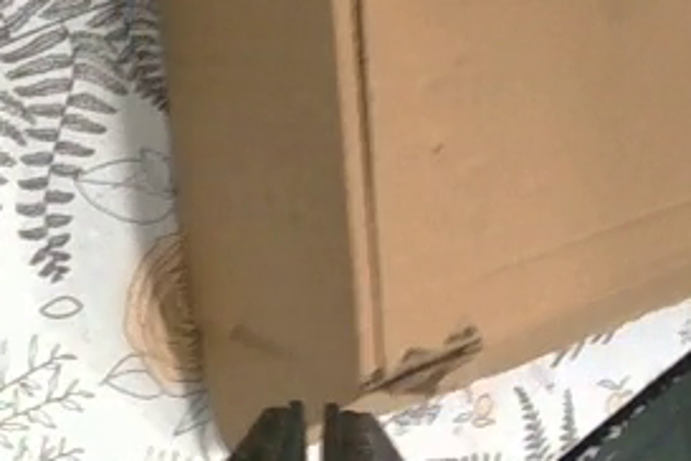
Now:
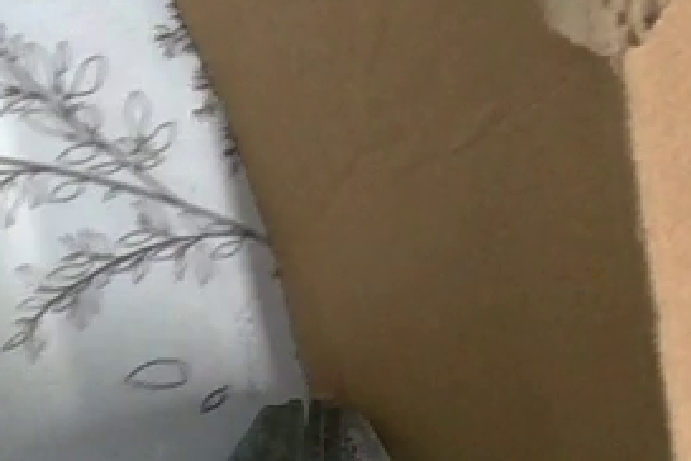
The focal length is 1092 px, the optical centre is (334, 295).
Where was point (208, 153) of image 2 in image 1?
out of view
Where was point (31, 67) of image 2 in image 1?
out of view
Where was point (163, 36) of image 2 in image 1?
out of view
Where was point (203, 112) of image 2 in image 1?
out of view
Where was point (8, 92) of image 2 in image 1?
out of view
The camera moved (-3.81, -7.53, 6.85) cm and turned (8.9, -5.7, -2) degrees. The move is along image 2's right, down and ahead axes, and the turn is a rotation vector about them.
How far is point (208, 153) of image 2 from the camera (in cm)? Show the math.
Match in image 1: out of view, so can't triangulate
Depth by eye ≈ 14.3 cm
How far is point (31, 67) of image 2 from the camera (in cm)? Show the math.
Match in image 1: out of view, so can't triangulate
Depth by eye ≈ 12.8 cm
